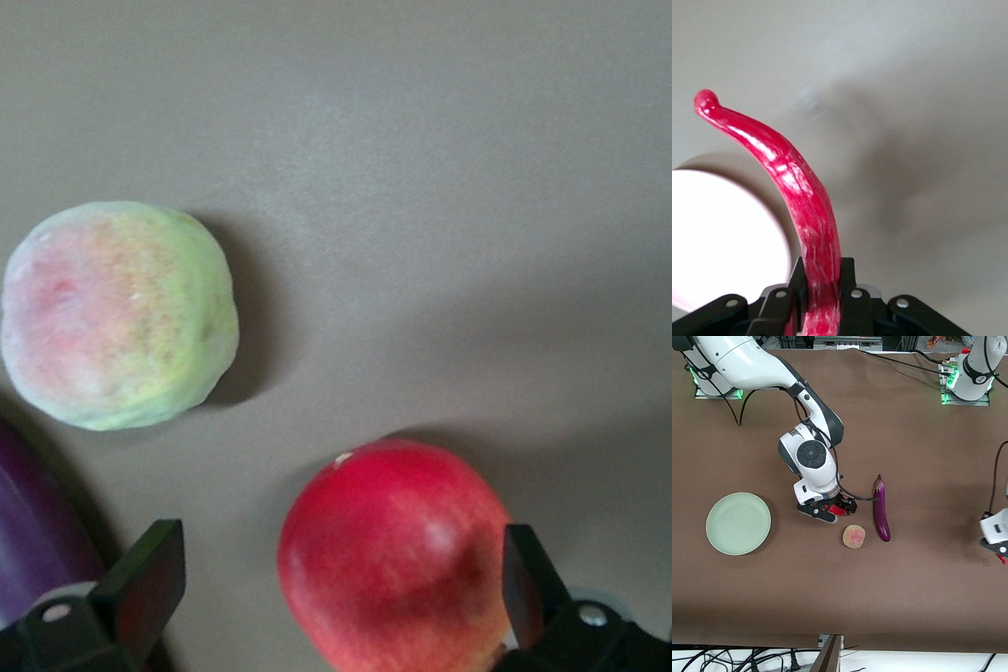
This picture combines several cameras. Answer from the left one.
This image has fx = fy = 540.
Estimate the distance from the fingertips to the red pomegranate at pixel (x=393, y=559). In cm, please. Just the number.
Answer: 2
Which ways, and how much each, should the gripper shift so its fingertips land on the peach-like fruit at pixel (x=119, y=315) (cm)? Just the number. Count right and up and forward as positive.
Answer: [-7, 7, 0]
